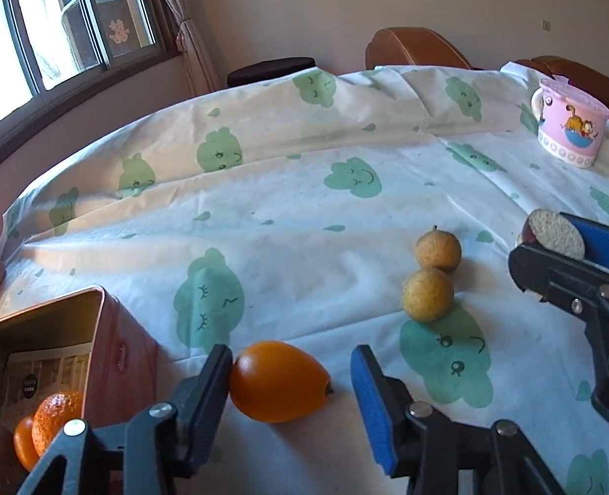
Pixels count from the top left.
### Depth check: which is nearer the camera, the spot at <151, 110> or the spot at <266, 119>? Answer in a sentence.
Between the spot at <151, 110> and the spot at <266, 119>, the one closer to the camera is the spot at <266, 119>.

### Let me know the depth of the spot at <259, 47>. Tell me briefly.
The depth of the spot at <259, 47> is 195.5 cm.

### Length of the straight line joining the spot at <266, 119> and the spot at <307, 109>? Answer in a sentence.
Taking depth into account, the spot at <266, 119> and the spot at <307, 109> are 4.2 cm apart.

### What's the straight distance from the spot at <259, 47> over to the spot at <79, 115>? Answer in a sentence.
A string stretched from the spot at <259, 47> to the spot at <79, 115> would measure 149.8 cm.

